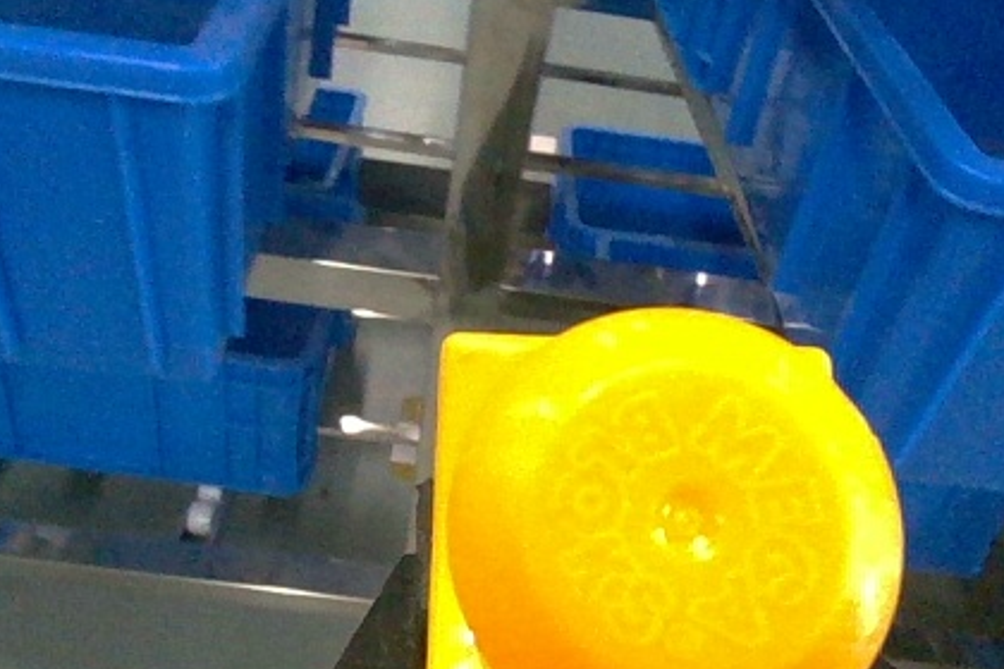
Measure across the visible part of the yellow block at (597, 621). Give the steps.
True span ≈ 3.1 cm
Edge pixels: (427, 611), (886, 638)
Span in pixels = √((886 - 427)² + (638 - 611)²) = 460 px
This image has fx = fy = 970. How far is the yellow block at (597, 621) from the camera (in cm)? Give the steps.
Distance from the camera = focal length × true span / span in pixels = 970 × 3.1 / 460 = 6.5 cm
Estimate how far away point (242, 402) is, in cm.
86.2
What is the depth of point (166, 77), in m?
0.344
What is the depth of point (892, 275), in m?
0.420
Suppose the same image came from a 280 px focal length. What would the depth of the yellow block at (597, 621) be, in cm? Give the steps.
Distance from the camera = focal length × true span / span in pixels = 280 × 3.1 / 460 = 1.9 cm
